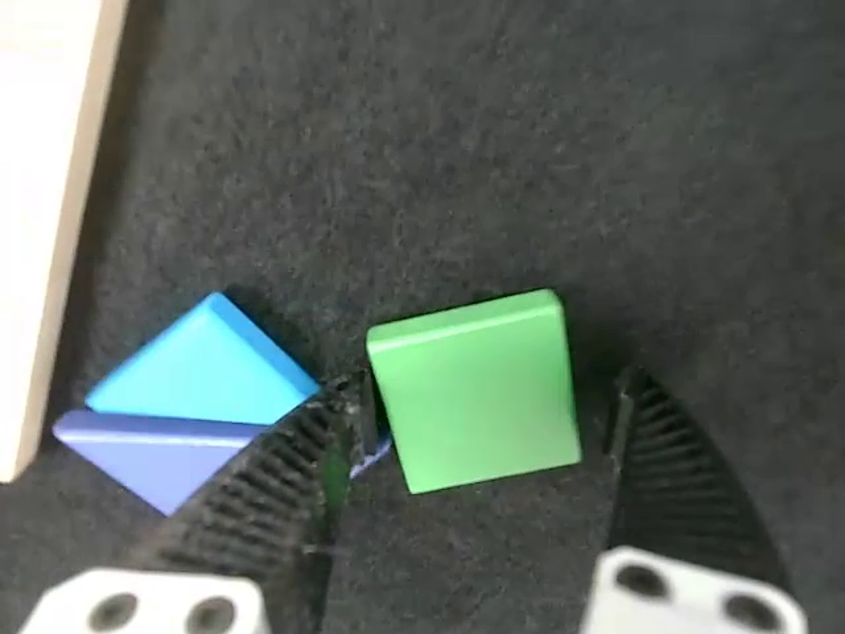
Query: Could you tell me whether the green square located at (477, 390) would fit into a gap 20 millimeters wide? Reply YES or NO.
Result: NO.
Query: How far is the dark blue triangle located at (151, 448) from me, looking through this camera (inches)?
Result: I'd estimate 4 inches.
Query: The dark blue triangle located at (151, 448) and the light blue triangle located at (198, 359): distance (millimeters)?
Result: Around 21 millimeters, point to point.
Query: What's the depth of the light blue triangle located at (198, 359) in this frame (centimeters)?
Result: It's 11 centimeters away.
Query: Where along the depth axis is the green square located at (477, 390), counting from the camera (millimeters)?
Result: Approximately 111 millimeters.
